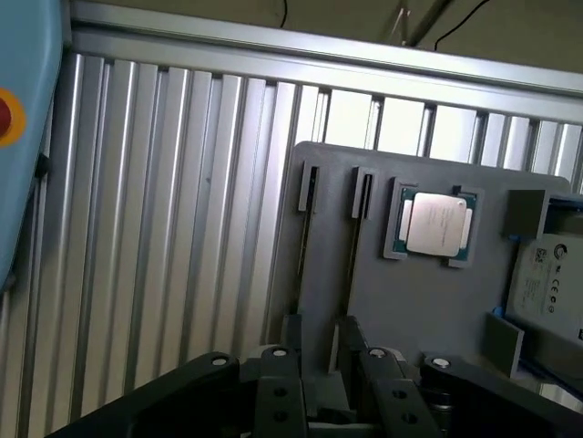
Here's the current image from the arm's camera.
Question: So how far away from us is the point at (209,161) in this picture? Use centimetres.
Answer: Approx. 27.2 centimetres.

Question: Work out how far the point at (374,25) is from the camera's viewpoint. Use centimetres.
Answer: Approx. 107.8 centimetres.

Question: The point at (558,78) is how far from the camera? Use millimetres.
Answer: Approx. 265 millimetres.

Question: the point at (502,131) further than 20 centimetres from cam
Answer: Yes.

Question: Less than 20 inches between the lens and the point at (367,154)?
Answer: Yes.

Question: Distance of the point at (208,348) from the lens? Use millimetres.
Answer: Approx. 277 millimetres.

